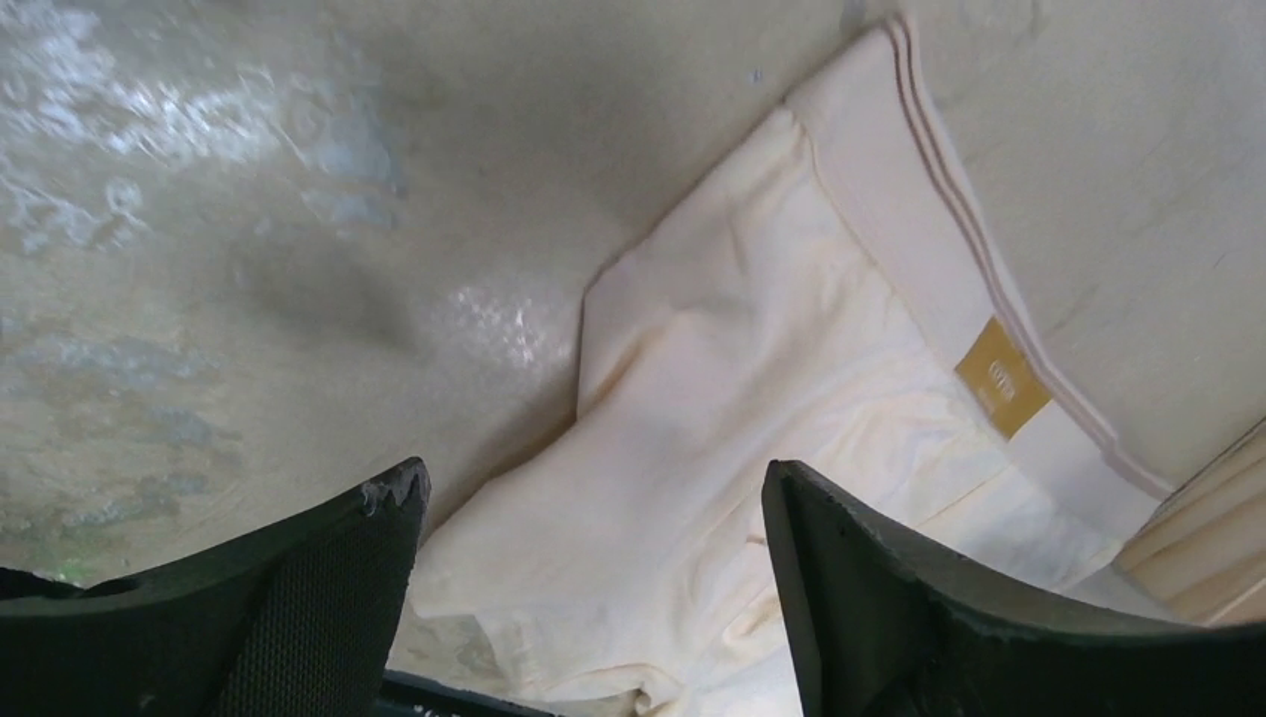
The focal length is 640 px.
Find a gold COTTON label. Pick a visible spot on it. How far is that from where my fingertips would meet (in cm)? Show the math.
Where the fingertips would meet: pixel (608, 473), depth ~ 14.8 cm
Gold COTTON label: pixel (995, 372), depth ~ 24.1 cm
Forward = object depth - fingertip depth = 24.1 - 14.8 = 9.3 cm
Right of the fingertips ~ 14.1 cm
Down from the fingertips ~ -2.2 cm
Distance = sqrt(forward**2 + right**2 + down**2) = sqrt(9.3**2 + 14.1**2 + (-2.2)**2) = 17.0 cm
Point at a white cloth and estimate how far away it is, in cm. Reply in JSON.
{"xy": [757, 357], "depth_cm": 20.5}
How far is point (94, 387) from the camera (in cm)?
15.3
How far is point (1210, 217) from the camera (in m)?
0.23
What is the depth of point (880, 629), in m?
0.09
